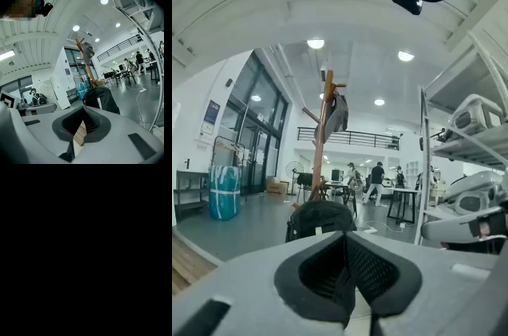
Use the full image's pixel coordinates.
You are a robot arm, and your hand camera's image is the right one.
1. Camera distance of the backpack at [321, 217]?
Roughly 0.40 m.
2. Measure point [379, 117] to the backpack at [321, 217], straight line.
Roughly 7.08 m.
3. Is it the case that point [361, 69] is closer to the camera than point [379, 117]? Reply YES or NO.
YES.
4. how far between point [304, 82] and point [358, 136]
Roughly 3.72 m.
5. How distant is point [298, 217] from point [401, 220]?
Roughly 2.61 m.
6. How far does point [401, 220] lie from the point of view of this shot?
Roughly 2.28 m.
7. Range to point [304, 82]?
Roughly 4.65 m.
